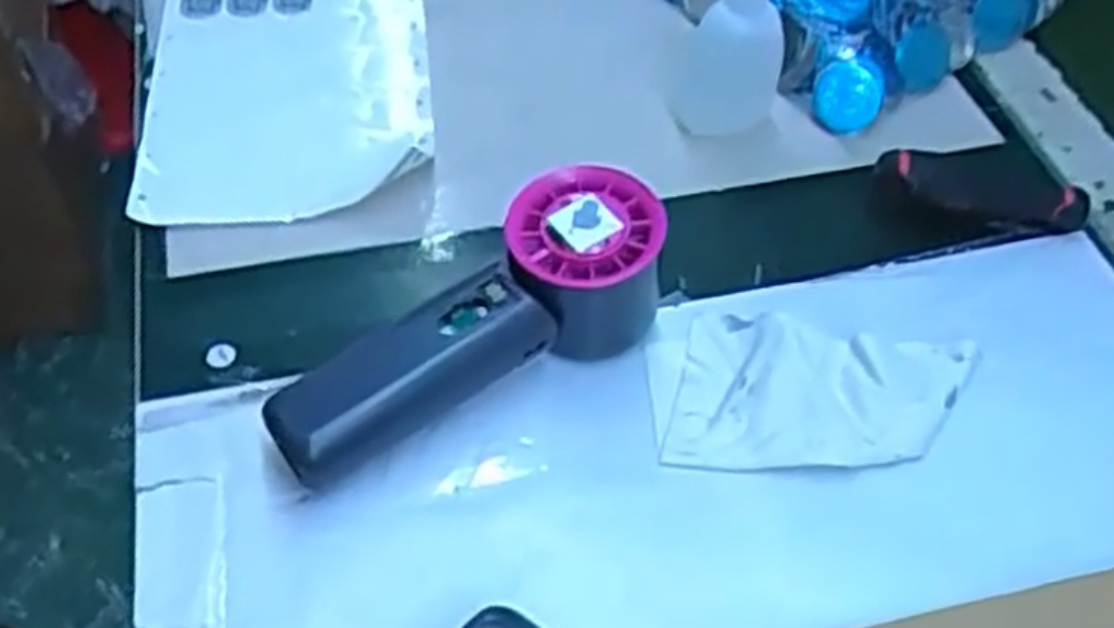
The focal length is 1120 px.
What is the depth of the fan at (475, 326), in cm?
40.2
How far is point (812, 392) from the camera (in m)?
0.413
